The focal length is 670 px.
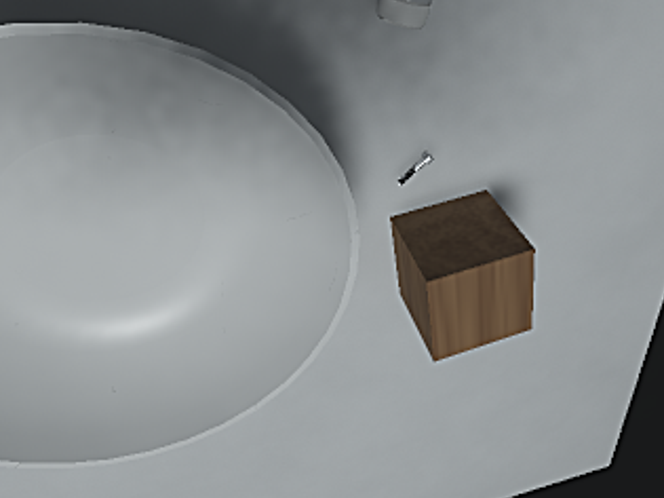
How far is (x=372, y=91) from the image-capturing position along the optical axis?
0.840ft

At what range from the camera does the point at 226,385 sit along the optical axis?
28.8 cm

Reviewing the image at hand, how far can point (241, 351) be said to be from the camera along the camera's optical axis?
288mm

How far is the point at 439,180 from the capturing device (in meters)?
0.290

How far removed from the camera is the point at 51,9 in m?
0.214

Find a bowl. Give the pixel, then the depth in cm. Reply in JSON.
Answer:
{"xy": [49, 245], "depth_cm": 25.9}

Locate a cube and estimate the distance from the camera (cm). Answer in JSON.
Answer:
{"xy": [464, 273], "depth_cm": 26.1}

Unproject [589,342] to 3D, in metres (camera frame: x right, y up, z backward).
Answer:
(0.154, -0.056, -0.389)

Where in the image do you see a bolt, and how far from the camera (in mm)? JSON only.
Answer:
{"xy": [416, 167], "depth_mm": 278}

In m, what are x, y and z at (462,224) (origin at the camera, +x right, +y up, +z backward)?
(0.057, 0.011, -0.282)

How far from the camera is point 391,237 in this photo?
302mm

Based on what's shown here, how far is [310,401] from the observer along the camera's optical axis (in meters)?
0.355

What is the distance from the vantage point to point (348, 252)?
24.7 cm
